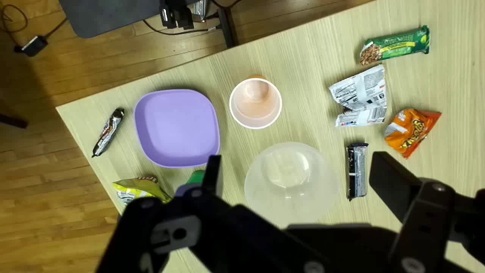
**Question:** In the photo, compared with the dark bar wrapper located at 111,124, is the green granola bar located at 388,46 down or up?
**Answer:** Up

**Question:** Where the translucent bowl located at 290,183 is the reference, is the dark bar wrapper located at 111,124 right or left of it in the photo?
**Answer:** Left

**Question:** Horizontal position check: is the purple plate located at 176,118 right or left of the green granola bar located at 388,46 in the image?
**Answer:** Left

**Question:** Can you confirm whether the purple plate located at 176,118 is wider than 3 in? Write 1 for yes and 0 for no.
**Answer:** 1

**Question:** In this photo, which way must the green granola bar located at 388,46 travel vertically to reach the purple plate located at 176,118: up or down?
**Answer:** Down

**Question:** To get the translucent bowl located at 290,183 onto the green granola bar located at 388,46, is the required image direction down or up?
**Answer:** Up

